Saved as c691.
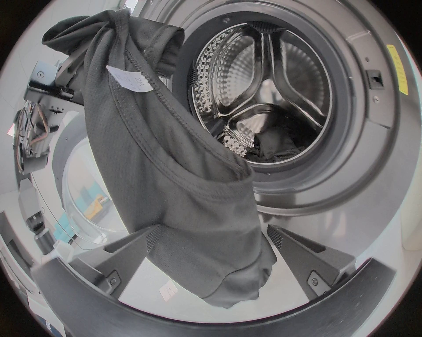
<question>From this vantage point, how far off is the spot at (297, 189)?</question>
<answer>0.167 metres</answer>
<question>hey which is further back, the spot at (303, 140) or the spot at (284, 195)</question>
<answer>The spot at (303, 140)</answer>
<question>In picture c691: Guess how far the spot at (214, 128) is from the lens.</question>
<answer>0.456 metres</answer>
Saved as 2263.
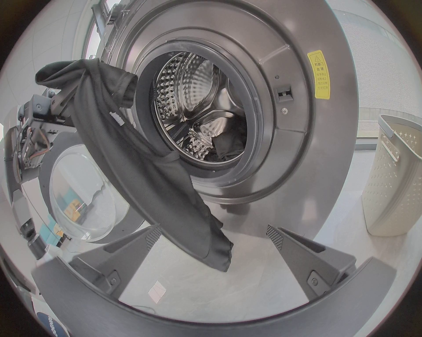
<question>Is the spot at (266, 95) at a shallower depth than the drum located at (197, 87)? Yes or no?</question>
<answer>Yes</answer>
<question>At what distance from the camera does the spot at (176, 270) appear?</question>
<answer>0.380 metres</answer>
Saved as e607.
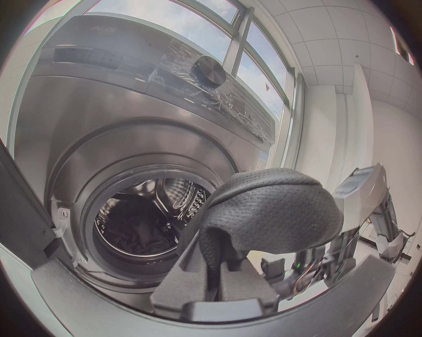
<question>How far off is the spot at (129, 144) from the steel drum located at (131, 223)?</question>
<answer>0.350 metres</answer>
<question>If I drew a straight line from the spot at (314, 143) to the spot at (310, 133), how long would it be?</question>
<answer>0.207 metres</answer>
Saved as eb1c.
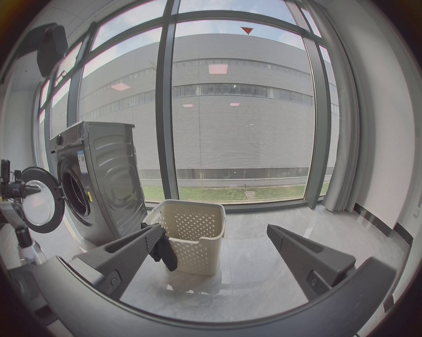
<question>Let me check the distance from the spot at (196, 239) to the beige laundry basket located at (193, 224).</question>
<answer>0.139 metres</answer>
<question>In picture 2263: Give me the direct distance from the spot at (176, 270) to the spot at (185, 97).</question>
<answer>0.800 metres</answer>
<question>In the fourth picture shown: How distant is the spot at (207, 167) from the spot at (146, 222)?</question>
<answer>0.667 metres</answer>
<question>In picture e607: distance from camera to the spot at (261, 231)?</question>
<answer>0.062 metres</answer>
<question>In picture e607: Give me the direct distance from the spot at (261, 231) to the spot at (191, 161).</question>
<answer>0.169 metres</answer>
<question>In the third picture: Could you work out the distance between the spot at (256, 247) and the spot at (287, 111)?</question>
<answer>2.451 metres</answer>
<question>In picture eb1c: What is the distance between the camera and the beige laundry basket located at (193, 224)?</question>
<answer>0.678 metres</answer>
